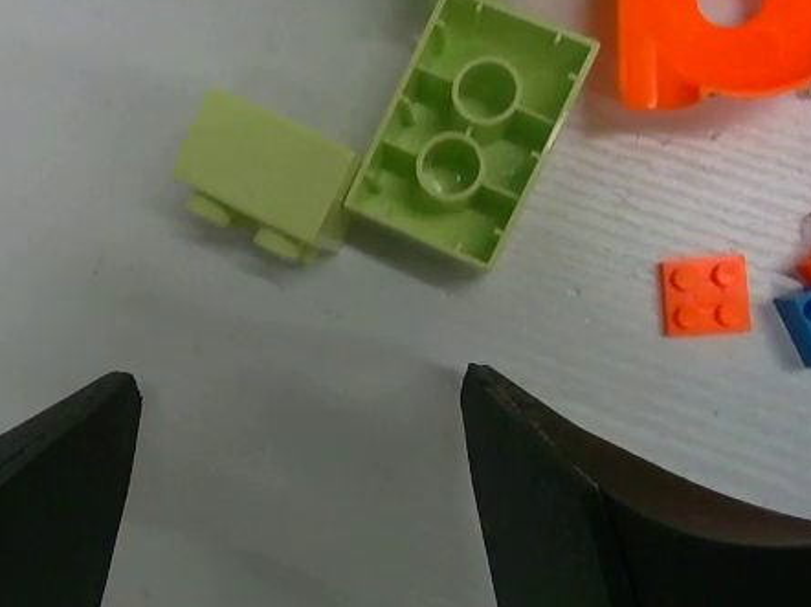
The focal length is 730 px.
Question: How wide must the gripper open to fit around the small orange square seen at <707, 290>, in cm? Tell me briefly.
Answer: Something like 1.7 centimeters.

